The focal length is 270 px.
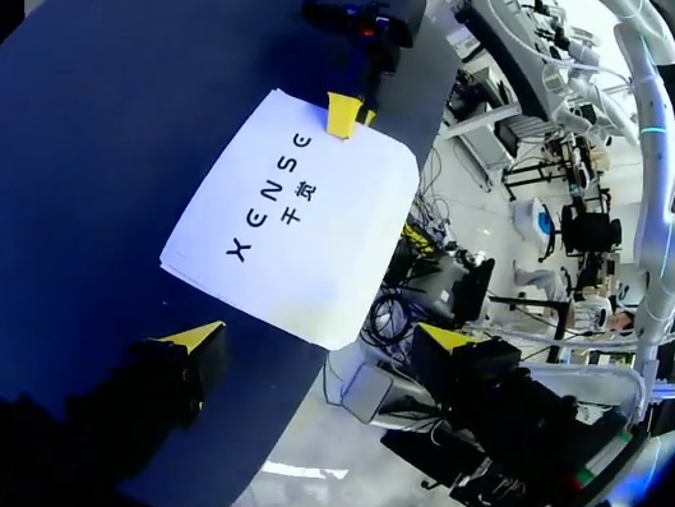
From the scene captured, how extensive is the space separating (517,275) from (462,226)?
961mm

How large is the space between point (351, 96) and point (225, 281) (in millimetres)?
172

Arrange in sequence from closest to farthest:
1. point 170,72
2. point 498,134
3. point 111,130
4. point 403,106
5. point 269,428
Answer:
point 111,130
point 170,72
point 269,428
point 403,106
point 498,134

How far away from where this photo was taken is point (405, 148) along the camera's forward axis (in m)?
0.229

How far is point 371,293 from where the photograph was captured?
0.678ft

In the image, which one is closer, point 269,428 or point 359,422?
point 269,428

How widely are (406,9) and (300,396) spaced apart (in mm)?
404

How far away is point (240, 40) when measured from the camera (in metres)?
0.237

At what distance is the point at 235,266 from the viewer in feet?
0.615

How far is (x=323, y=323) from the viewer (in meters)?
0.188

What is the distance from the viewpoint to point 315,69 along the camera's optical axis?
0.288 meters

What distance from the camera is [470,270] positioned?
1.092 m

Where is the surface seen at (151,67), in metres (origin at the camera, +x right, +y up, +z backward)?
(-0.204, 0.202, -0.189)

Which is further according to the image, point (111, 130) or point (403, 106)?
point (403, 106)

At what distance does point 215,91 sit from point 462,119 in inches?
70.68

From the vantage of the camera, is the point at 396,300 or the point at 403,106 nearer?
the point at 403,106

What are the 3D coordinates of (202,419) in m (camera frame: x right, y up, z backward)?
(-0.140, -0.183, -0.224)

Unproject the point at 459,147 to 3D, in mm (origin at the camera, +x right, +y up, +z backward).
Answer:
(880, 729, -1666)

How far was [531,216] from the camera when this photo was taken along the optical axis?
190.7 cm

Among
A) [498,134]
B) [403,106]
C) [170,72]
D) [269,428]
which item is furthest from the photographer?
[498,134]

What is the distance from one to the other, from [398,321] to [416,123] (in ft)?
3.164

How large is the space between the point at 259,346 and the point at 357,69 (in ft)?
0.898

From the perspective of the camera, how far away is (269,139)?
213 mm
